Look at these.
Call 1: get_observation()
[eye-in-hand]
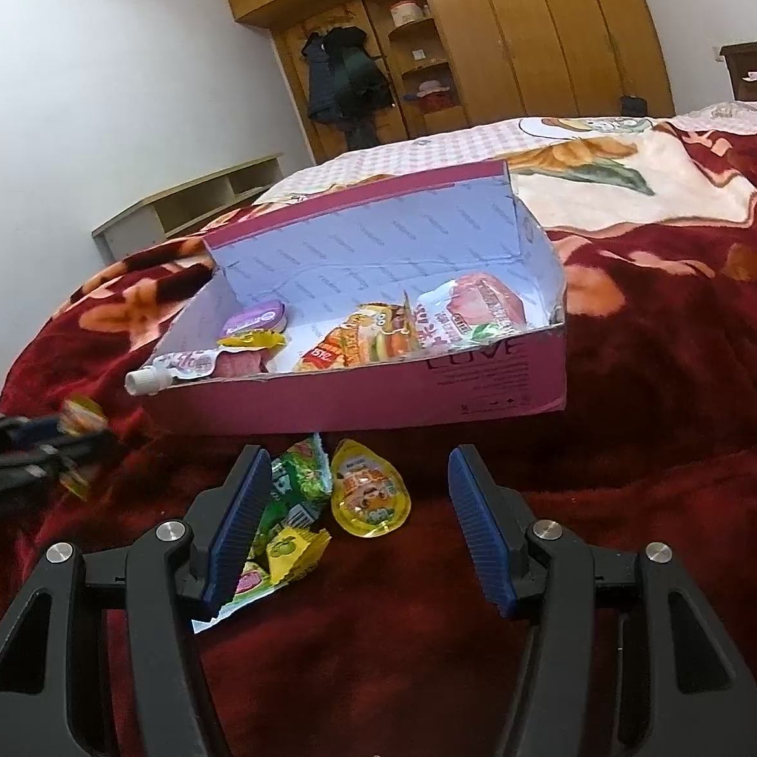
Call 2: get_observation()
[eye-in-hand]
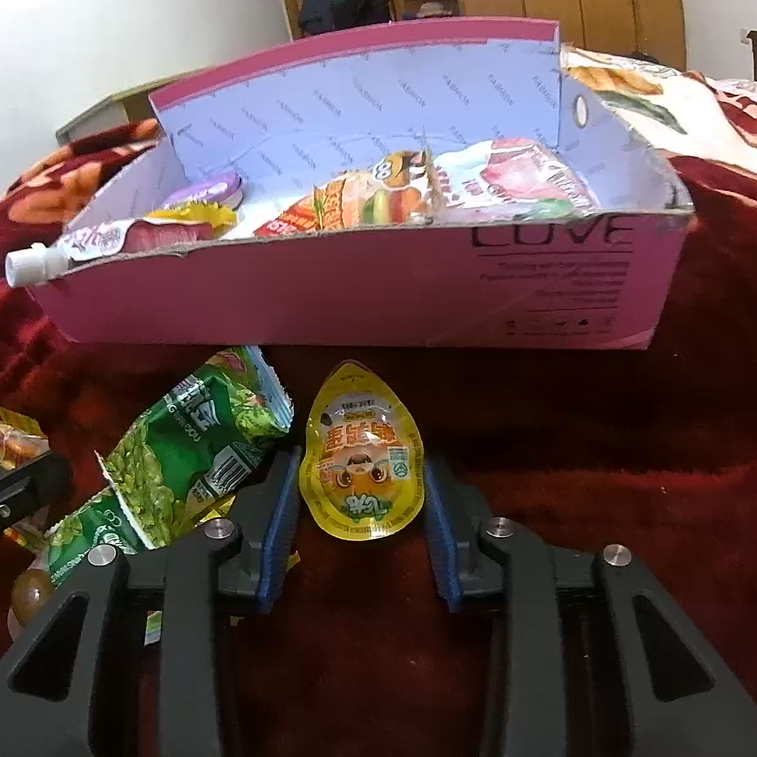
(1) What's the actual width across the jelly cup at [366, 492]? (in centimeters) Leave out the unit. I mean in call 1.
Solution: 4
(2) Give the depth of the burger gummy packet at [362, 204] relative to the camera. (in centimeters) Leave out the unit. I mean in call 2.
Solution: 12
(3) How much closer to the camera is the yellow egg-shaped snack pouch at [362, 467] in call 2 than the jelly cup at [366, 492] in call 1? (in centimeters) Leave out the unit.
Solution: 7
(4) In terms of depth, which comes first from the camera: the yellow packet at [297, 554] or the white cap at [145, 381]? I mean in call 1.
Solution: yellow packet
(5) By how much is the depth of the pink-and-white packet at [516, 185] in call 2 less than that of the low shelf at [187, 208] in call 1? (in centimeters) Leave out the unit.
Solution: 143
